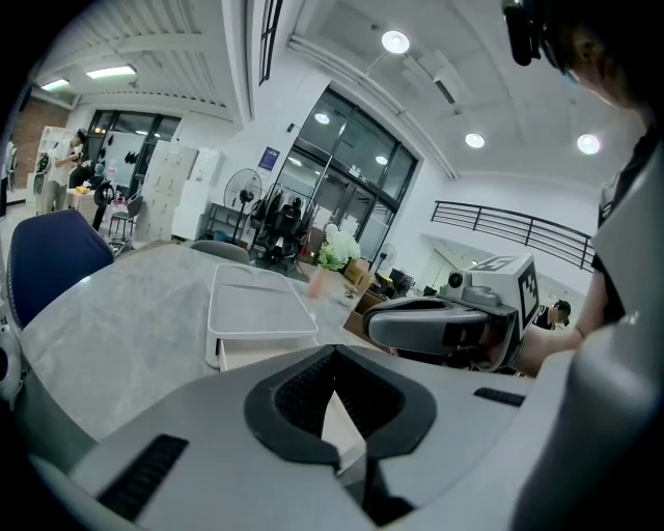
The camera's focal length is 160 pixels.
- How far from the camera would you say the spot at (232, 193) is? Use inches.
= 106.1
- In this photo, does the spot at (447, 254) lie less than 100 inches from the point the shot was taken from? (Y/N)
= N
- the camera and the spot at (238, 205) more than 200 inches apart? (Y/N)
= N
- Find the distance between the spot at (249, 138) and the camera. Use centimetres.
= 243.4
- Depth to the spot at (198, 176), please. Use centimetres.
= 209.9
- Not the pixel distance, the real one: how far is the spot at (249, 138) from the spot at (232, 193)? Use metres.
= 1.200
